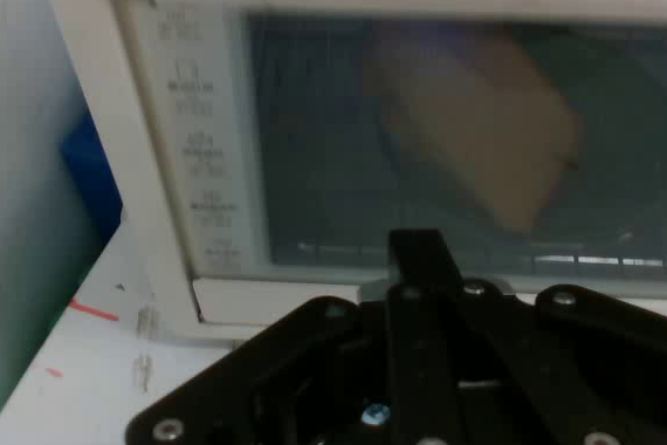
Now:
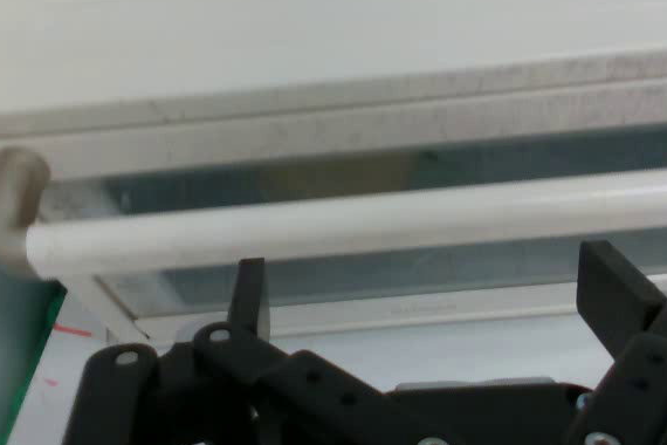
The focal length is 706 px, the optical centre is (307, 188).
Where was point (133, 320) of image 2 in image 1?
[193, 280]
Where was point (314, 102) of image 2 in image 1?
out of view
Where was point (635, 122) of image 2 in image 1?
out of view
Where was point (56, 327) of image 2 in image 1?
[74, 305]
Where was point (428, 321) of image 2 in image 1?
hidden
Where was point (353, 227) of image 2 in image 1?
out of view
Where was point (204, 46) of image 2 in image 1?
out of view
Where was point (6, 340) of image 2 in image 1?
out of view
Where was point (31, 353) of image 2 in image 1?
[24, 358]
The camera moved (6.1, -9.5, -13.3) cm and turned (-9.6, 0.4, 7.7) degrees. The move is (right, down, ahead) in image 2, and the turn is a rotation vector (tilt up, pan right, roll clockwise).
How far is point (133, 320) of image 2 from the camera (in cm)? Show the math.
Same point in image 1: (193, 280)
Lens distortion: small
With the camera's turn undone = (193, 280) rotated by (9.6, -0.4, -7.7) degrees = (194, 176)
Disparity in y = 176 − 320 = -144 px
Pixels from centre = 176 − 188 = -12 px
Depth = (focal length × move down − pixels from centre × move ahead) / disparity = (706 × (-9.5) − (-12) × (-13.3)) / (-144) = (-6707 − 159.6) / (-144) = -6866.6 / (-144) = 47.7 cm
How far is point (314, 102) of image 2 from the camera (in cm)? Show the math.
Same point in image 1: out of view, so can't triangulate
Depth ≈ 27.6 cm
